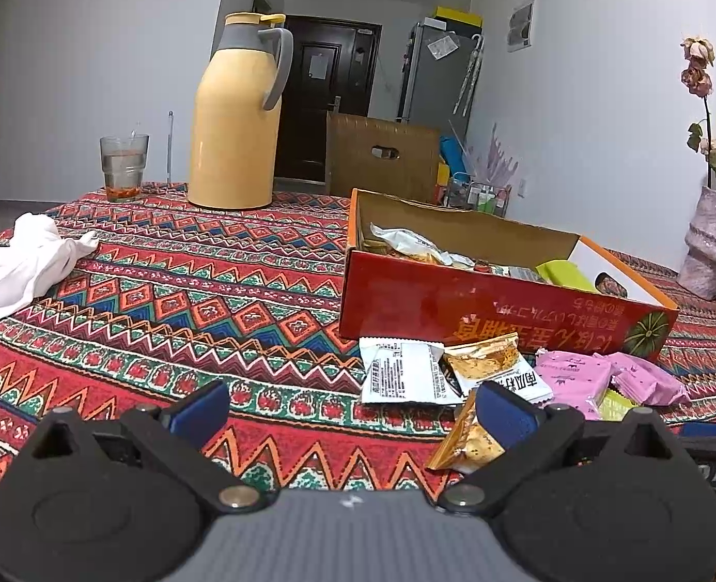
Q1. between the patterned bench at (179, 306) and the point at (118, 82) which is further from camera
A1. The point at (118, 82)

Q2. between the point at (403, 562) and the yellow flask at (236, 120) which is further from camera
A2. The yellow flask at (236, 120)

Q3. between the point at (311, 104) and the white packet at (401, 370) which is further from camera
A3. The point at (311, 104)

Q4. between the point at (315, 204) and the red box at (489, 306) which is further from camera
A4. The point at (315, 204)

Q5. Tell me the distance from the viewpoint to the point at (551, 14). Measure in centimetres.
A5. Approximately 148.0 cm

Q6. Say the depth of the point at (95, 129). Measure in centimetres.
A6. Approximately 229.4 cm

